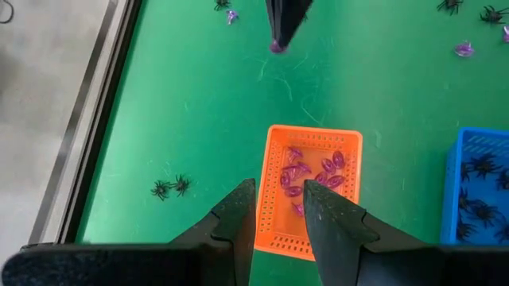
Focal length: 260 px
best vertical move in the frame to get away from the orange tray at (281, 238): up
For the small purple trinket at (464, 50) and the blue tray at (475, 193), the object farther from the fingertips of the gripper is the small purple trinket.
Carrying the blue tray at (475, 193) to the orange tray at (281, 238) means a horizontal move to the left in the frame.
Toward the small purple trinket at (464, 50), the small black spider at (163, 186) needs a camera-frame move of 431 millimetres right, 195 millimetres up and 59 millimetres back.
